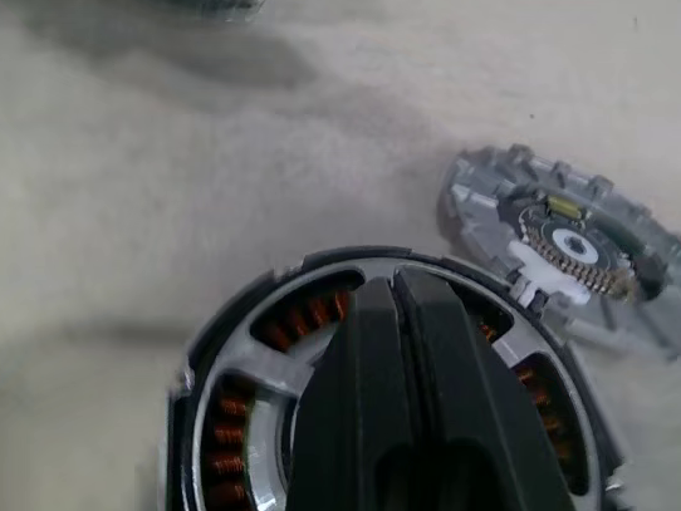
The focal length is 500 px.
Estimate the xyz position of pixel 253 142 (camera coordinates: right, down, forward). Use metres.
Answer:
(-0.033, -0.043, 0.189)

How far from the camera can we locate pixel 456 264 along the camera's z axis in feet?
0.428

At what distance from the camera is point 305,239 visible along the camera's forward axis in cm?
16.5

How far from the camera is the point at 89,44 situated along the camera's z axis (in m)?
0.211

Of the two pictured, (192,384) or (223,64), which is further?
(223,64)

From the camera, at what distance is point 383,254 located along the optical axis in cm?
12.5

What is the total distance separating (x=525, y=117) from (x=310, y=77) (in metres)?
0.096

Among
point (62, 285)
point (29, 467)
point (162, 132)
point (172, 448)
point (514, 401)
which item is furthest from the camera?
point (162, 132)

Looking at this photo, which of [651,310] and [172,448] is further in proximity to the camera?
[651,310]

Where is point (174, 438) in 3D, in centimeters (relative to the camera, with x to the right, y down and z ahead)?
(-3.3, 3.6, 9.7)

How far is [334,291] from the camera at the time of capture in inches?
4.56

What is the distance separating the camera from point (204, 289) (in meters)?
0.150

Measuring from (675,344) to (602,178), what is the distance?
0.071m

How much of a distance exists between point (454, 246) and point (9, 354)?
0.451 ft

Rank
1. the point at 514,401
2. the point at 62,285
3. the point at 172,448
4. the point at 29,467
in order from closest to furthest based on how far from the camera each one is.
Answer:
the point at 514,401 < the point at 172,448 < the point at 29,467 < the point at 62,285

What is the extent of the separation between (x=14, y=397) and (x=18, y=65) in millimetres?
143

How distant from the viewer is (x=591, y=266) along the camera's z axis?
15.1 centimetres

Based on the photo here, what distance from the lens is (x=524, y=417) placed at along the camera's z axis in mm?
62

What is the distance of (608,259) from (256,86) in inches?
5.94

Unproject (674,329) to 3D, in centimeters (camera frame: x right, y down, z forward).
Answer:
(9.8, 2.2, 14.2)

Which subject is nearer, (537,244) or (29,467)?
(29,467)

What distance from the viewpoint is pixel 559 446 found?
100 millimetres

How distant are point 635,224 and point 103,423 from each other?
0.176 metres
